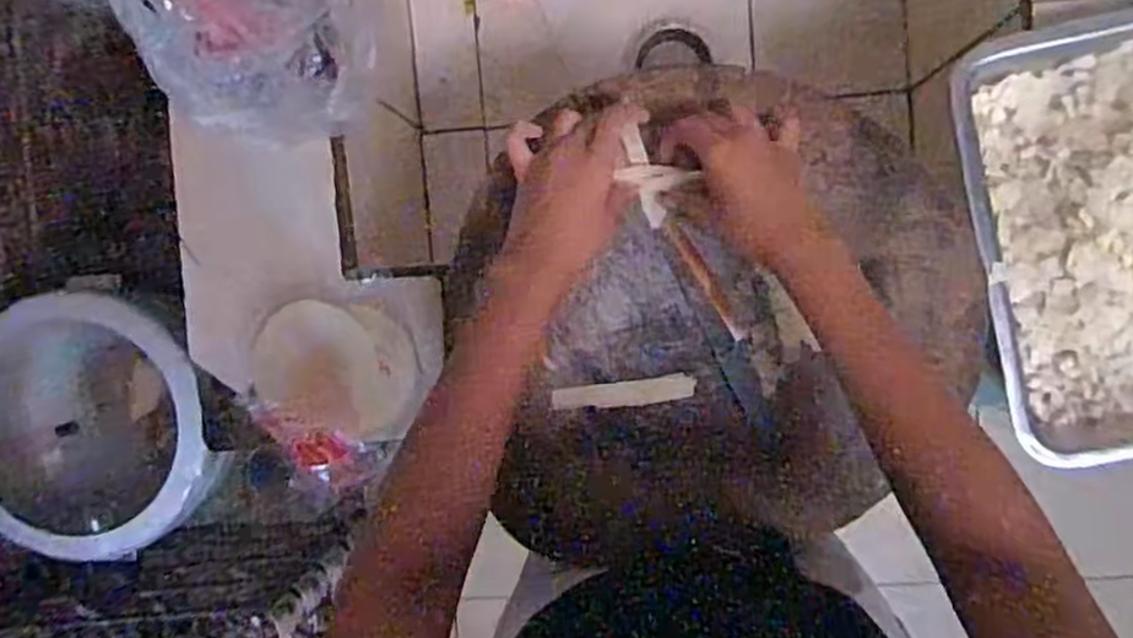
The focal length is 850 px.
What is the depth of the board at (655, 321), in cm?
58.5
